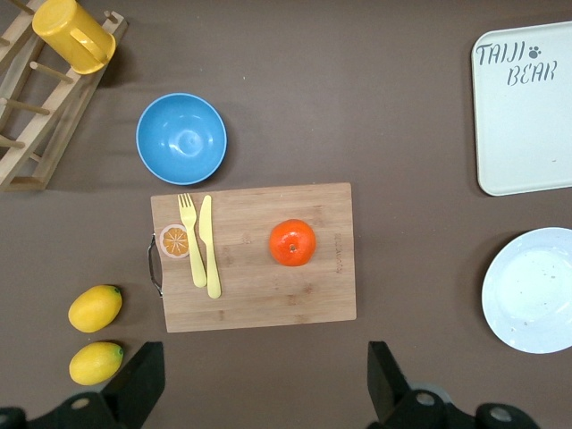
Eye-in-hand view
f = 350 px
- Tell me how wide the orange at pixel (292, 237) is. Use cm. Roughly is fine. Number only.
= 7
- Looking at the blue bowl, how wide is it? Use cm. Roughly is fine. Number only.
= 13
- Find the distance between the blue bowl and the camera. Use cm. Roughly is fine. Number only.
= 55
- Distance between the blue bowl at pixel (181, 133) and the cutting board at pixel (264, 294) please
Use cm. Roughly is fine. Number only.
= 30
